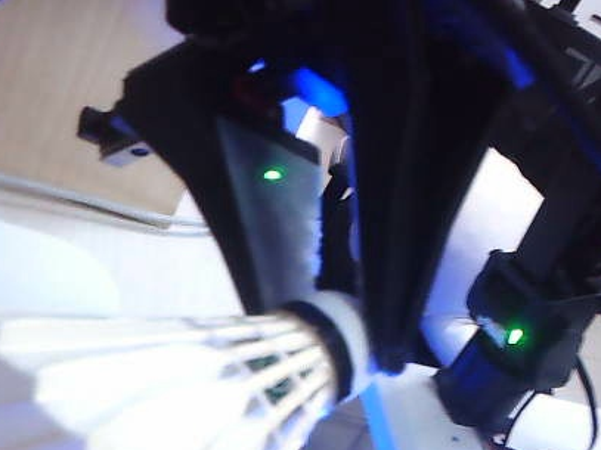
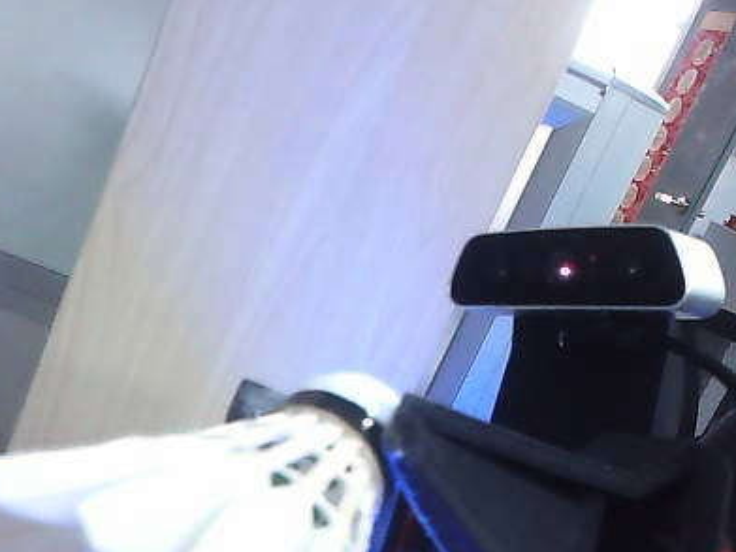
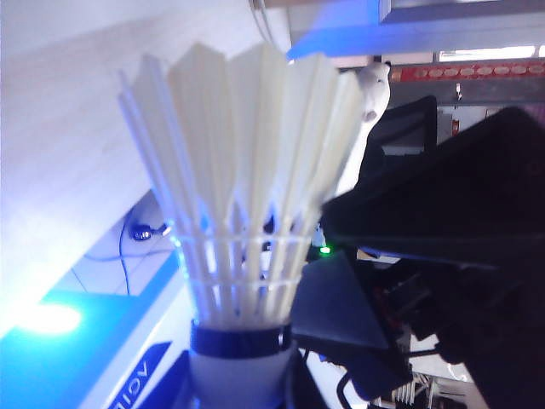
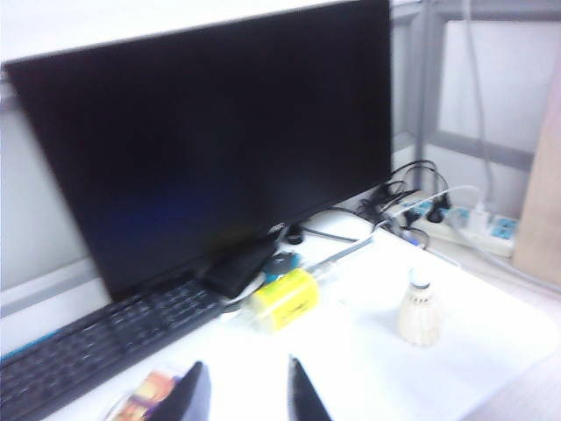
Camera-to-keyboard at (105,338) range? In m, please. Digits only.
0.587
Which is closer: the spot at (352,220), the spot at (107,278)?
spot at (107,278)
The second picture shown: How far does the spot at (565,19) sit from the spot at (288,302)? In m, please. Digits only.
0.208
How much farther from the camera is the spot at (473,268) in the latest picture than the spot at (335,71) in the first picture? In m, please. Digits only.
0.607
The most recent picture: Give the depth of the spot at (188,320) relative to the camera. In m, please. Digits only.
0.600
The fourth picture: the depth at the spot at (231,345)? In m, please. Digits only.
0.586
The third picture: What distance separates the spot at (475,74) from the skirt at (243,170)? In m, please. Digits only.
2.560
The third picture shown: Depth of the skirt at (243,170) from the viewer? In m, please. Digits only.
0.087
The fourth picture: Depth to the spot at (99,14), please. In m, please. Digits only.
0.522
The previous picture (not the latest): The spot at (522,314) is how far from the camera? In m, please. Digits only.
0.147
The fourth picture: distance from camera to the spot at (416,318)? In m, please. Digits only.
0.537
